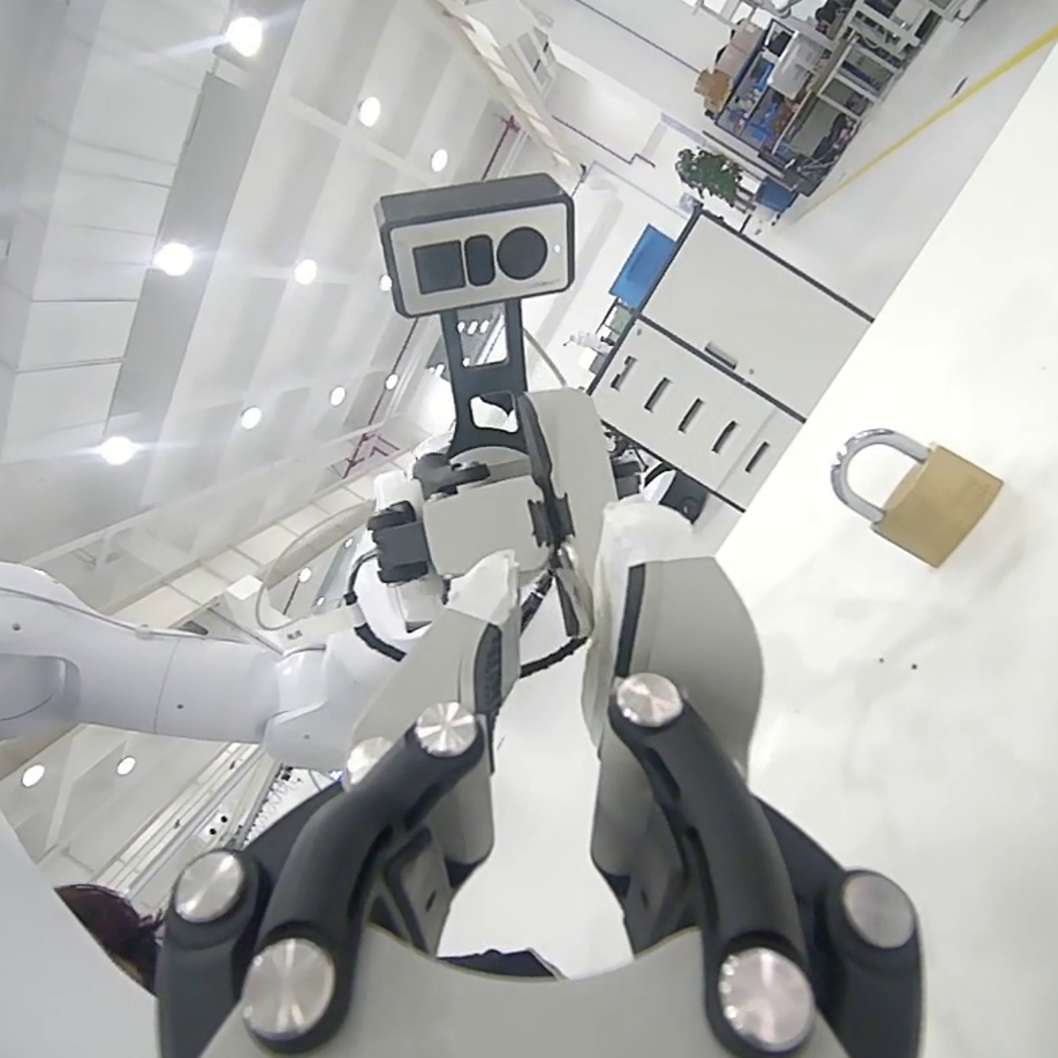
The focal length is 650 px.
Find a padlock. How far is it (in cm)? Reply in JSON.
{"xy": [942, 496], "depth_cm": 25.7}
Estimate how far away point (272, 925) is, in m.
0.06
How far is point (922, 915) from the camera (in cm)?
17.5
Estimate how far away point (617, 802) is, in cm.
8.6
